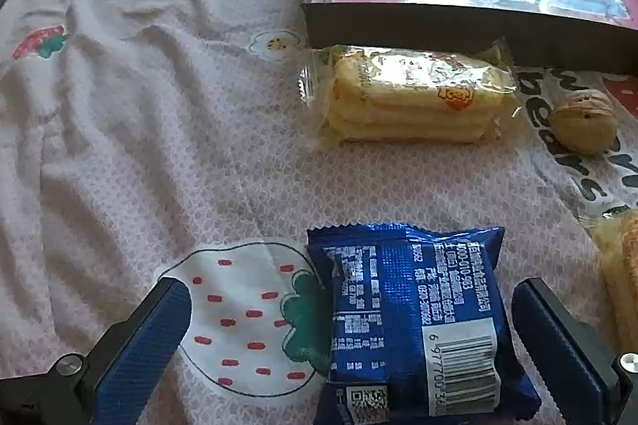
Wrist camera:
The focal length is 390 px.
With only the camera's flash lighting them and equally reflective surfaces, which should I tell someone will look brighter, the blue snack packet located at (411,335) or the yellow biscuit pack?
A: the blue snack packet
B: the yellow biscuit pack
A
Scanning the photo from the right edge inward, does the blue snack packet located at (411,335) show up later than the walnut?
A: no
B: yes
B
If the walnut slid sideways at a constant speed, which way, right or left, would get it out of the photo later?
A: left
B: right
A
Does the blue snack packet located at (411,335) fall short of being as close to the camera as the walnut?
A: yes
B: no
B
